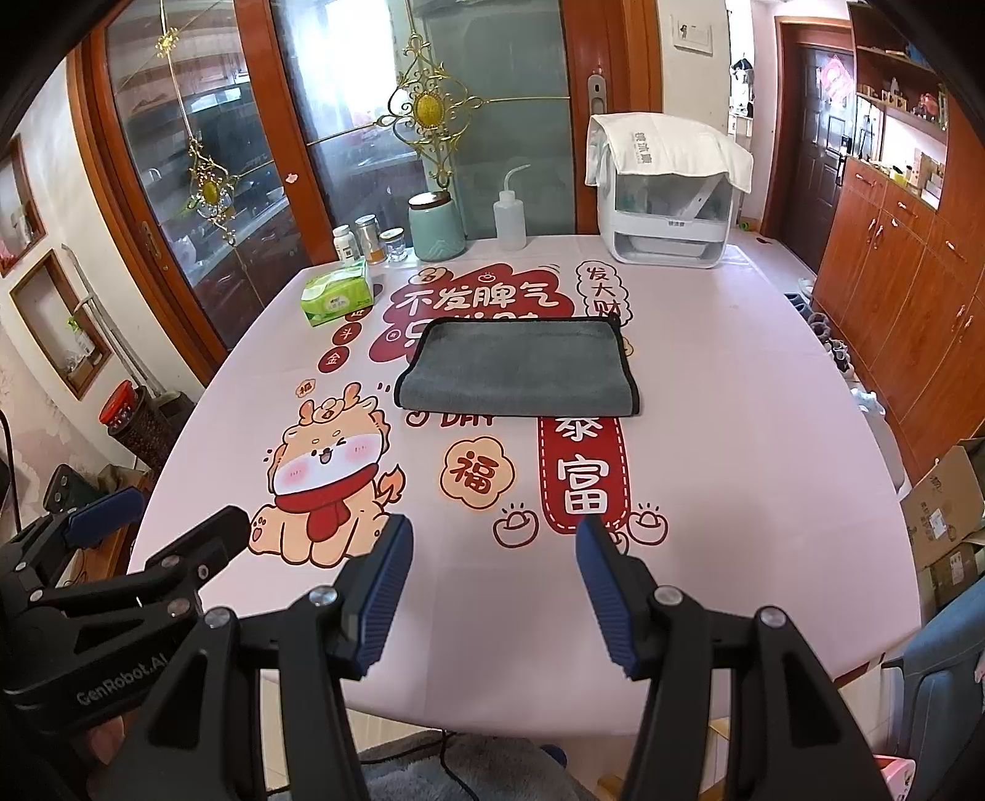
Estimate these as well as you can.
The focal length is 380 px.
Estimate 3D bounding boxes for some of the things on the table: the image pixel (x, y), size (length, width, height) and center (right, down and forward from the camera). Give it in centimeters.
- gray folded towel: [573, 367]; [28.8, 17.8, 3.0]; [3.4, -5.2, 49.6] cm

